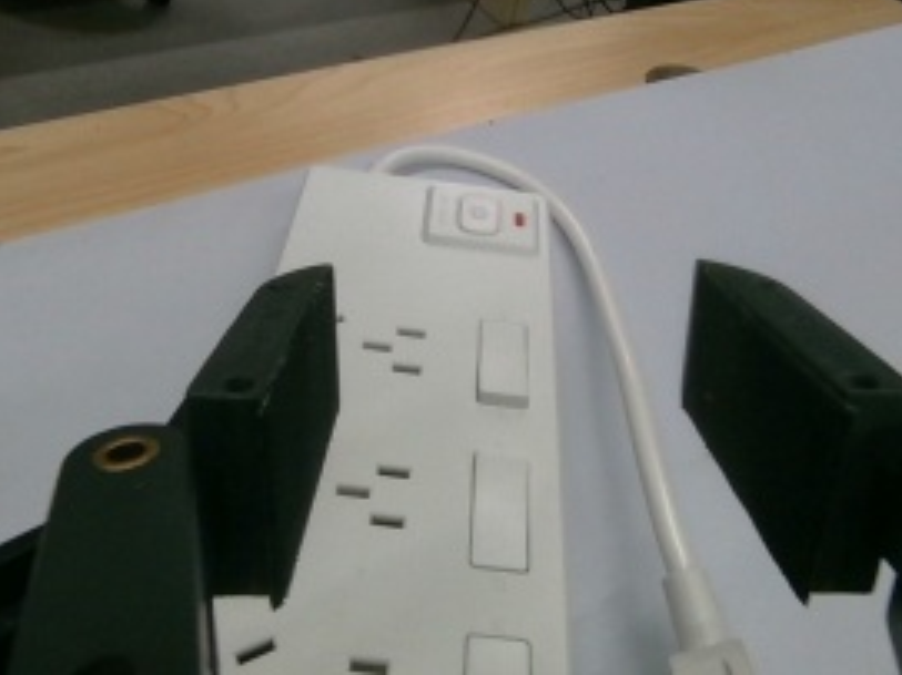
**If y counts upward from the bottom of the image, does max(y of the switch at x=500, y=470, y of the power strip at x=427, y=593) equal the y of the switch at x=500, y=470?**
yes

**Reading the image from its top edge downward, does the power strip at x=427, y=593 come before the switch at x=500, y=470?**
no

